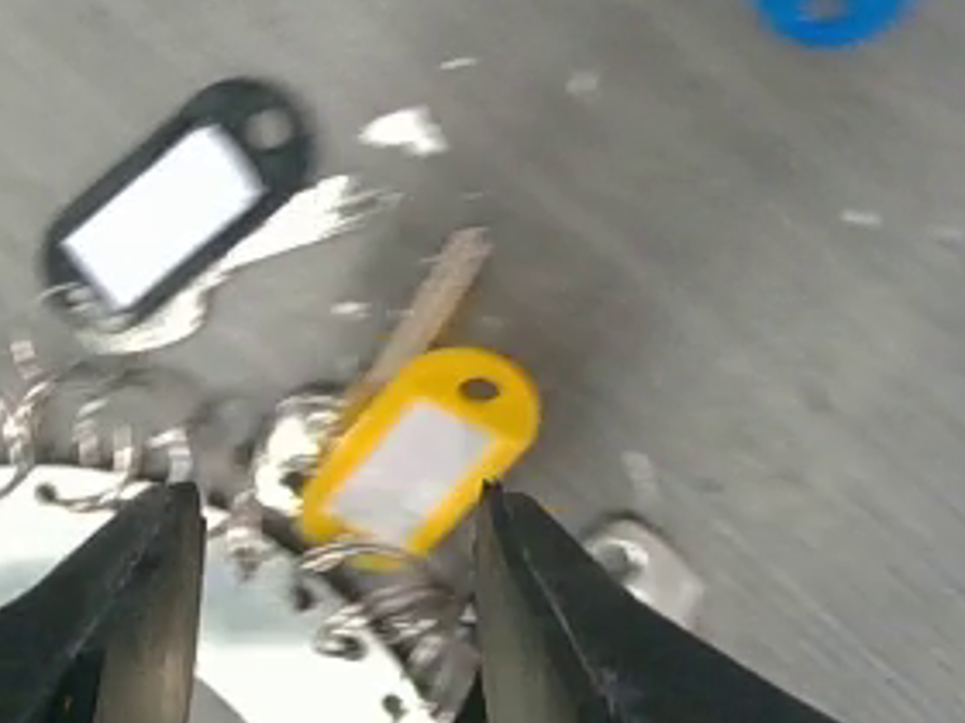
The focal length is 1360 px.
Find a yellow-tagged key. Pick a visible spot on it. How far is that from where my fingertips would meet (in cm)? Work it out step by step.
Where the fingertips would meet: at (333, 518), depth ≈ 14.9 cm
Yellow-tagged key: at (446, 428), depth ≈ 20.5 cm
Ahead = object depth - fingertip depth = 20.5 - 14.9 = 5.6 cm
Right of the fingertips ≈ 1.6 cm
Down from the fingertips ≈ -0.7 cm
Straight-line distance = √(ahead² + right² + down²) = √(5.6² + 1.6² + (-0.7)²) = 5.9 cm
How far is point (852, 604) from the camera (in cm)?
20.8
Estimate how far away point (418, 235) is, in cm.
20.5
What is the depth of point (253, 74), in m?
0.204
